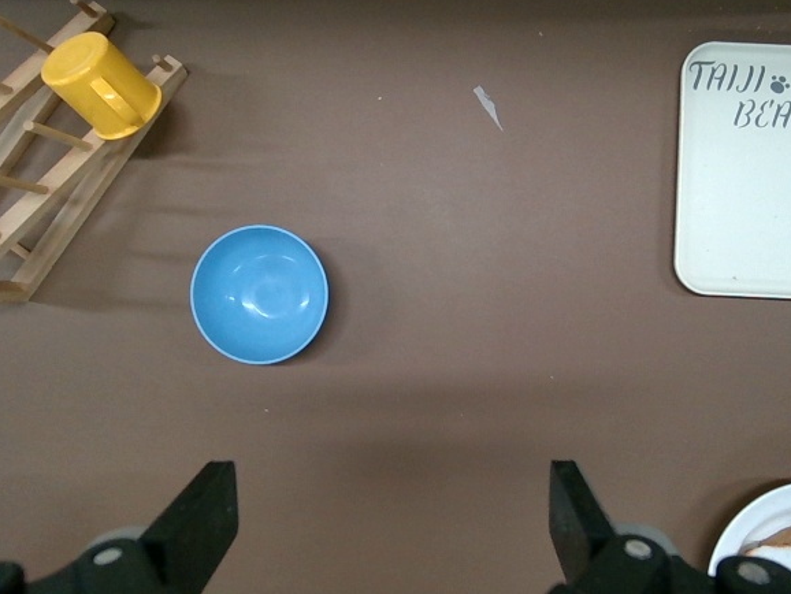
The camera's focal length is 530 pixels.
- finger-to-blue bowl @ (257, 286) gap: 42 centimeters
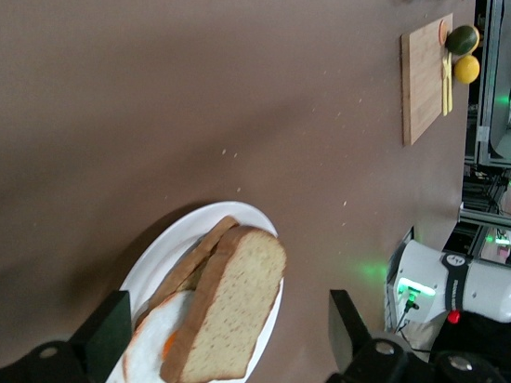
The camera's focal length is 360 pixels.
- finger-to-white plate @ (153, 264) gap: 15 centimeters
